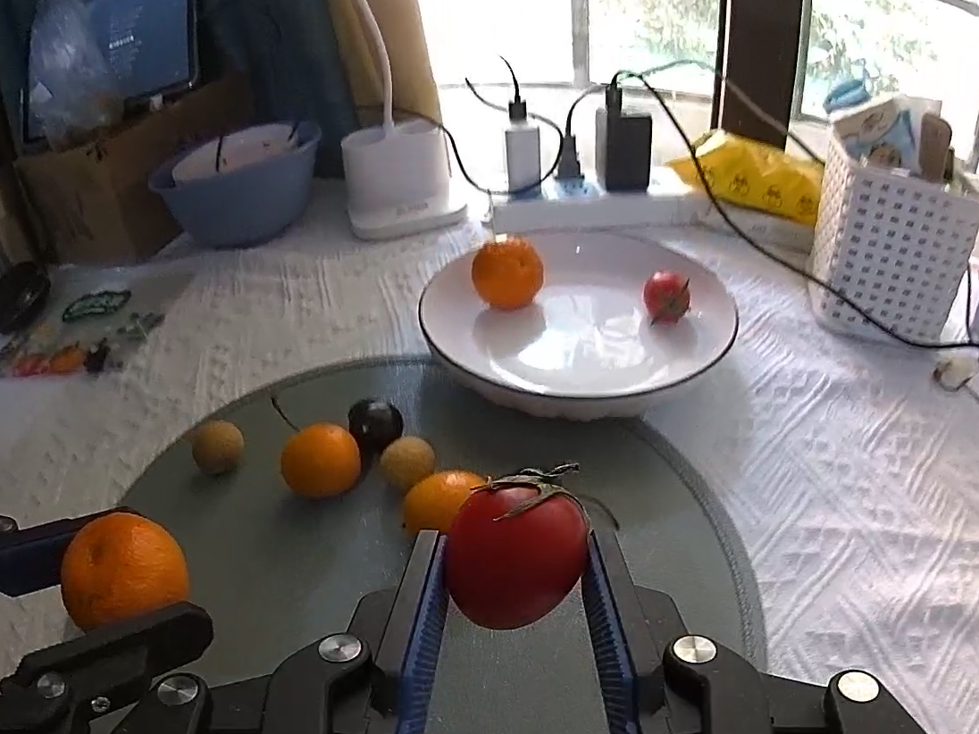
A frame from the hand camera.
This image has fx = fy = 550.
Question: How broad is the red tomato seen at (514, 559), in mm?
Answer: around 30 mm

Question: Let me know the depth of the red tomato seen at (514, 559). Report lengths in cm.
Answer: around 10.6 cm

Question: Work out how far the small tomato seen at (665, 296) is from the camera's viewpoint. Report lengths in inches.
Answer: around 12.1 in

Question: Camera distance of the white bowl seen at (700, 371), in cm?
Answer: around 24.5 cm

